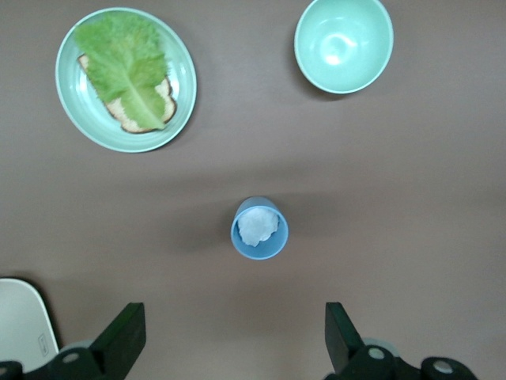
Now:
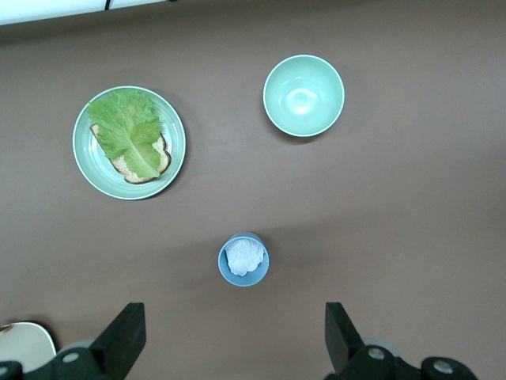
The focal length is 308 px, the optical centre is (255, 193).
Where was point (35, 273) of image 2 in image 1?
[18, 227]
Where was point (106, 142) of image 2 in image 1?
[98, 80]
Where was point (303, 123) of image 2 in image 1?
[336, 77]
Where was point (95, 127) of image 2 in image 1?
[84, 59]
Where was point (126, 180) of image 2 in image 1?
[122, 128]
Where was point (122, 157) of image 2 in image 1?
[119, 101]
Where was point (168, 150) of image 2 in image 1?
[173, 95]
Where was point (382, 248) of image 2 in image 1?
[401, 222]
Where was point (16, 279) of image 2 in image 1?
out of view
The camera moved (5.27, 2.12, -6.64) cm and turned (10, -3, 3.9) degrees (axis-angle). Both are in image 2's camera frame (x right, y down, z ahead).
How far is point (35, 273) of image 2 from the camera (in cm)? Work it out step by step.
In image 1: (18, 227)
Lens distortion: small
With the camera's turn undone = (18, 227) rotated by (-10, 3, -3.9) degrees = (39, 296)
Parallax in y = 296 - 273 = 23 px
Pixels from centre = 296 - 193 = 103 px
Depth = (focal length * move down - pixels from centre * move ahead) / parallax = (308 * 2.12 - 103 * (-6.64)) / 23 = (652.96 - (-683.92)) / 23 = 1336.88 / 23 = 58.1 cm
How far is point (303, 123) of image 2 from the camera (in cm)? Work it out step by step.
In image 1: (336, 77)
Lens distortion: small
With the camera's turn undone = (336, 77) rotated by (-10, 3, -3.9) degrees = (343, 128)
Parallax in x = 343 - 303 = 40 px
Pixels from centre = 343 - 255 = 88 px
Depth = (focal length * move right - pixels from centre * move ahead) / parallax = (308 * 5.27 - 88 * (-6.64)) / 40 = (1623.16 - (-584.32)) / 40 = 2207.48 / 40 = 55.2 cm
